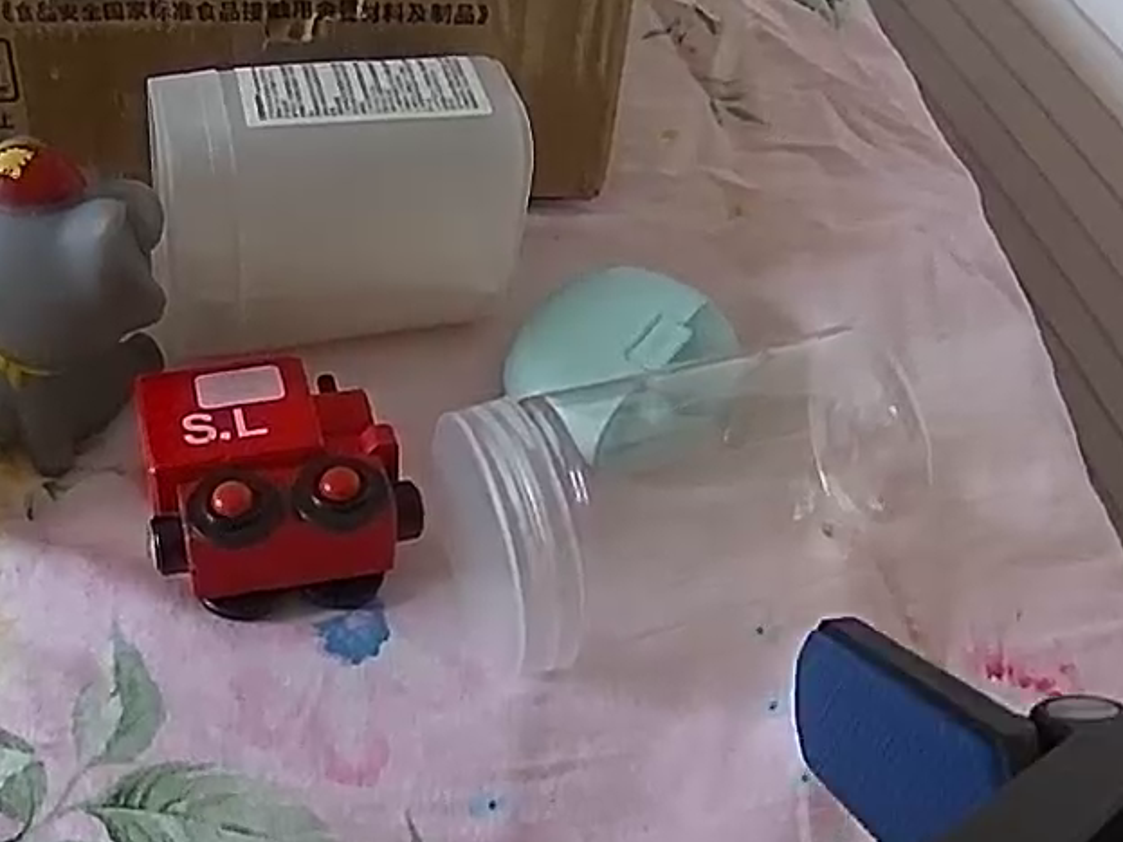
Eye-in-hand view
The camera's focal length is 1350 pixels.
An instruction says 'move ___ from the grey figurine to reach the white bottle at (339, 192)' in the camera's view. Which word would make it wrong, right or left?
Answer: left
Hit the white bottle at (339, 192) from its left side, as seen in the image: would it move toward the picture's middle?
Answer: yes
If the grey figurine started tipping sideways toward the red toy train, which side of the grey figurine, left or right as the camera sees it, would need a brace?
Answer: right
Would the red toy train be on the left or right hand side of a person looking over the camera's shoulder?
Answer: left
